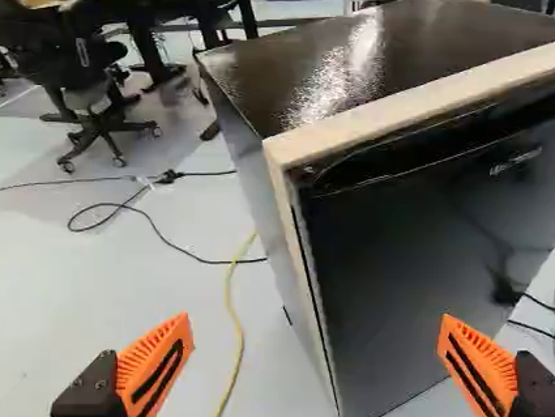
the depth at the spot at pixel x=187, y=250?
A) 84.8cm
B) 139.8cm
B
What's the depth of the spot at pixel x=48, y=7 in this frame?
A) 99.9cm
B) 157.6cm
B
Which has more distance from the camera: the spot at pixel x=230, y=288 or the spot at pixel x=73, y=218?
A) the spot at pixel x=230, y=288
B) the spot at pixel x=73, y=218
B
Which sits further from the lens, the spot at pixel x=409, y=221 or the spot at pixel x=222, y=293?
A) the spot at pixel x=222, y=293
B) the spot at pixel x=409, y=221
A
